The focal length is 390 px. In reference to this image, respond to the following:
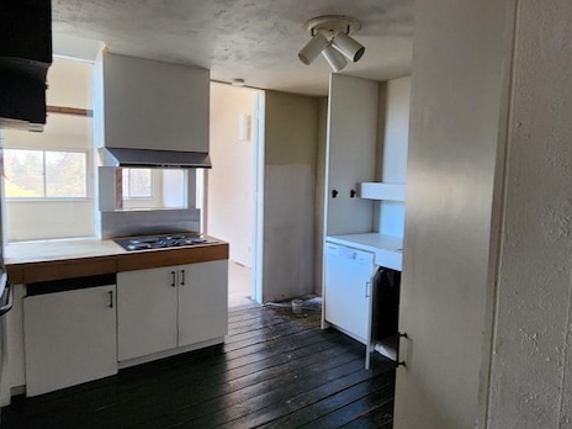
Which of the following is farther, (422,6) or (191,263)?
(191,263)

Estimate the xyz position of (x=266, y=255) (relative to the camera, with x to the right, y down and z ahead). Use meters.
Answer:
(-0.22, 0.45, 4.29)

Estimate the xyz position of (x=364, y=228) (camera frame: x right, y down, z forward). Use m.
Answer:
(0.76, 0.14, 3.82)

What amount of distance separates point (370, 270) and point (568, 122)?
2.68 metres

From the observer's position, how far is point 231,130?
581 centimetres

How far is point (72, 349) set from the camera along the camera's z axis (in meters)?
2.52

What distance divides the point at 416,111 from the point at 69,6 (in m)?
1.92

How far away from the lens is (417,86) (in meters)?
1.25

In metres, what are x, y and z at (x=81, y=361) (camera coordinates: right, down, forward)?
(-1.37, 0.99, 2.56)

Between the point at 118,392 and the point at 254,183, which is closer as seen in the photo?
the point at 118,392

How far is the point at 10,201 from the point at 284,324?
3335 mm

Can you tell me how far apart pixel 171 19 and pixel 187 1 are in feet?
0.93

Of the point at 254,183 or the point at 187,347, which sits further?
the point at 254,183

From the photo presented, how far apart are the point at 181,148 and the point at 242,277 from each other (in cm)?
249

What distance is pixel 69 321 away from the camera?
249 cm

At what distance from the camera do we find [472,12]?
103cm

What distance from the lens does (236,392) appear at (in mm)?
2581

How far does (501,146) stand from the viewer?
1.90 feet

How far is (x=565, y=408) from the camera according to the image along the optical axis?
0.53 metres

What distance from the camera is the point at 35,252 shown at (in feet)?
8.49

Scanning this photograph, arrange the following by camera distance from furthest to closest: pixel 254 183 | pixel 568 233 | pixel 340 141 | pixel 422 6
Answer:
pixel 254 183
pixel 340 141
pixel 422 6
pixel 568 233

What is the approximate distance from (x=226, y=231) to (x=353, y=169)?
308 cm

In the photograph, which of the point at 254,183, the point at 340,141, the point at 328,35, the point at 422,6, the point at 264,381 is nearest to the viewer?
the point at 422,6
